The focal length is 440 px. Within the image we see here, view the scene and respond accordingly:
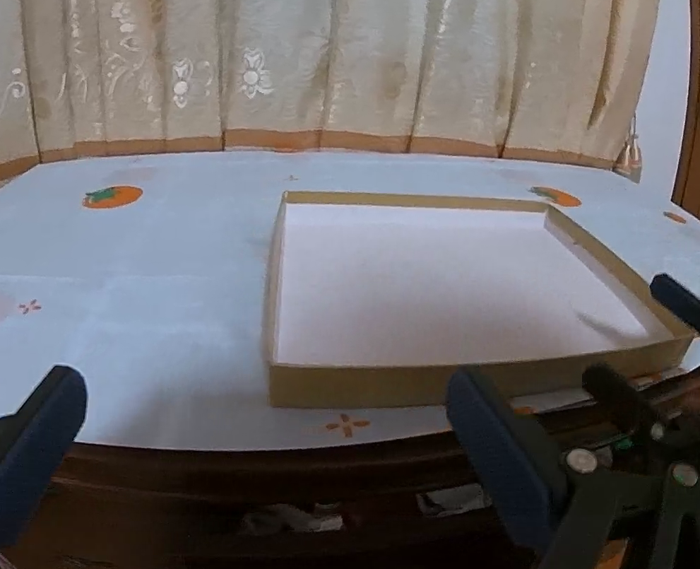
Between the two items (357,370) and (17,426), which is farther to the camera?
(357,370)

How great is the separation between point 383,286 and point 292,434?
158 millimetres

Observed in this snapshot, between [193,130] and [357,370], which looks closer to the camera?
[357,370]

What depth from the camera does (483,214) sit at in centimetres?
45.0

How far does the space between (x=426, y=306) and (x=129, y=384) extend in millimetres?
206

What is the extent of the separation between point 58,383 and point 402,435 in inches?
6.31

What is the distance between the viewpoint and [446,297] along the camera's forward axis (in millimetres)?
325

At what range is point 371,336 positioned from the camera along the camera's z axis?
0.277 metres

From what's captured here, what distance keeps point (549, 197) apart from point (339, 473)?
0.517 meters

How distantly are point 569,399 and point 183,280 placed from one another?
28.0 centimetres

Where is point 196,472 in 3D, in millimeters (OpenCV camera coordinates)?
(-68, 90, 180)

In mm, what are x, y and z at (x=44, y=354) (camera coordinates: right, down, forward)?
(-185, 48, 216)

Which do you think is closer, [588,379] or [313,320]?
[588,379]

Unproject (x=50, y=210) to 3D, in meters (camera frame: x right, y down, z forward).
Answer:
(-0.345, -0.082, 0.408)

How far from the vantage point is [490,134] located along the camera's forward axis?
0.726 meters

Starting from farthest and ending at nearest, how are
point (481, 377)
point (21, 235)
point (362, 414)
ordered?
point (21, 235), point (362, 414), point (481, 377)

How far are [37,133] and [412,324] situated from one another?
2.262ft

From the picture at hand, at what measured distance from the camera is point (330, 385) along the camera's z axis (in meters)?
0.209

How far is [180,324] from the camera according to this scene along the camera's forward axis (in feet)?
0.868

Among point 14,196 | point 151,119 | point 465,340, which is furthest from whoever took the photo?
point 151,119

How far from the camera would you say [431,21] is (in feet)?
1.990

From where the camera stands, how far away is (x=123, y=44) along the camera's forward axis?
20.31 inches

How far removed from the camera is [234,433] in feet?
0.637
